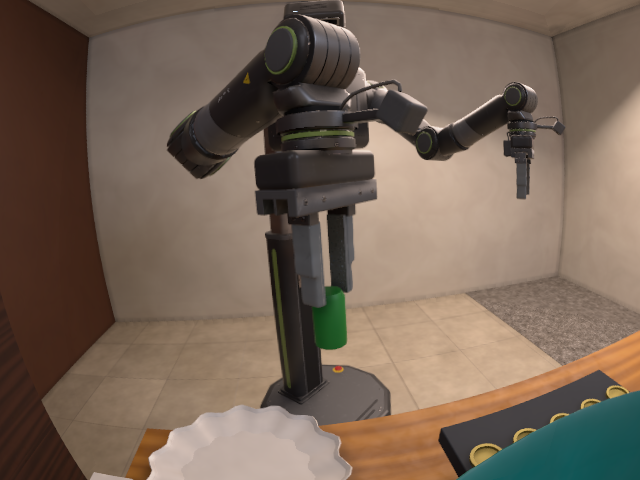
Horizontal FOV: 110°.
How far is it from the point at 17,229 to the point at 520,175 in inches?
90.63

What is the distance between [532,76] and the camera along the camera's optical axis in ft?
7.849

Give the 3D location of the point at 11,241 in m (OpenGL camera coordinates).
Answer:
(-1.747, -0.008, -1.307)

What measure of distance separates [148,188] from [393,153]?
189.4 cm

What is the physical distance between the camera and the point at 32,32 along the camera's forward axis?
1.257 meters

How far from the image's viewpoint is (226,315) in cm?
255.9

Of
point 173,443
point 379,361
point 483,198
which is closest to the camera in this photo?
point 173,443

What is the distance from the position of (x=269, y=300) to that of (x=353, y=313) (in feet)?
2.193

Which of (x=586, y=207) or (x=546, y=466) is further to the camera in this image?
(x=586, y=207)

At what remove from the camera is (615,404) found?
216mm

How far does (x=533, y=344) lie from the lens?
1774 millimetres

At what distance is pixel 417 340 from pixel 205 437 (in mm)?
1863

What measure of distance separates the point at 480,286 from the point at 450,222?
2.290 ft

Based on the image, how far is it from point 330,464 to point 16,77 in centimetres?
238.6

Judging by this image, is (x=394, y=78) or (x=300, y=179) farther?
(x=394, y=78)

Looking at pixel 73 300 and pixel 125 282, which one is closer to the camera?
pixel 73 300

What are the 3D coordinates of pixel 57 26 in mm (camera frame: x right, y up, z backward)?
(-1887, 1535, -1499)

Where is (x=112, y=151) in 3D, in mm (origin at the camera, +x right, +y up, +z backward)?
(-1628, 694, -2193)

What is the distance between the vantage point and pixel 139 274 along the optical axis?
2416 mm

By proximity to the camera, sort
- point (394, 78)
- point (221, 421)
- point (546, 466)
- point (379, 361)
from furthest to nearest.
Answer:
point (394, 78) → point (379, 361) → point (221, 421) → point (546, 466)

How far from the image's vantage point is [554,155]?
257.1cm

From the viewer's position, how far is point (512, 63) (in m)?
2.353

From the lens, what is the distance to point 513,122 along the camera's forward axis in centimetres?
59.4
